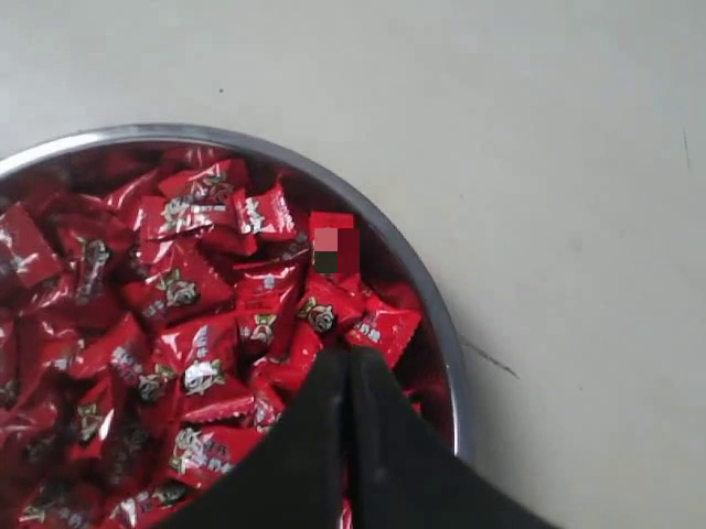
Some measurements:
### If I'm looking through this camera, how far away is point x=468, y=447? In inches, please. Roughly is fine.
8

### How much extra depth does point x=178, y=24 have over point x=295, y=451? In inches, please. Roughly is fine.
9

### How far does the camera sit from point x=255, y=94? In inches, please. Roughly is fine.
11

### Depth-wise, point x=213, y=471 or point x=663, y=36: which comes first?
point x=213, y=471

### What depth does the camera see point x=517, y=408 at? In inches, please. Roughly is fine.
9

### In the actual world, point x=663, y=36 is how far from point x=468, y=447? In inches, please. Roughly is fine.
11

